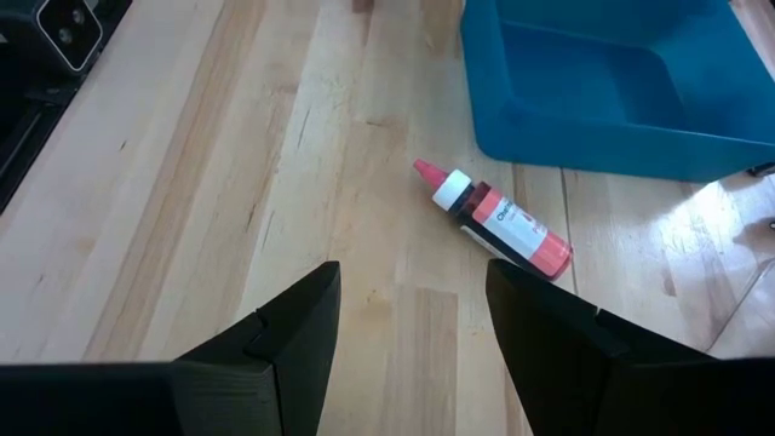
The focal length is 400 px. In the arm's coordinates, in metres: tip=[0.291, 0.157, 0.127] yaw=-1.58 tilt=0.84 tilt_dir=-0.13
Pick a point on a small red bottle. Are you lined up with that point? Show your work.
Small red bottle: pixel (499, 224)
Spot straight below the gripper: (371, 353)
Gap right in the picture ≈ 0.077 m
Gap up in the picture ≈ 0.076 m
Picture right, in the arm's axes = (cos(yaw), sin(yaw)) = (cos(-1.58), sin(-1.58)) = (-0.009, -1.000)
Picture up, in the arm's axes = (-sin(yaw), cos(yaw)) = (1.000, -0.009)
Move = gap right · picture right + gap up · picture up = 0.077 · (-0.009, -1.000) + 0.076 · (1.000, -0.009) = (0.075, -0.078) m
Goal = tip + move = (0.291, 0.157) + (0.075, -0.078) = (0.366, 0.079) m
Length of the move = √(0.075² + (-0.078)²) = 0.108 m
Lined up (within 0.02 m)? 0.108 ≥ 0.02, so no
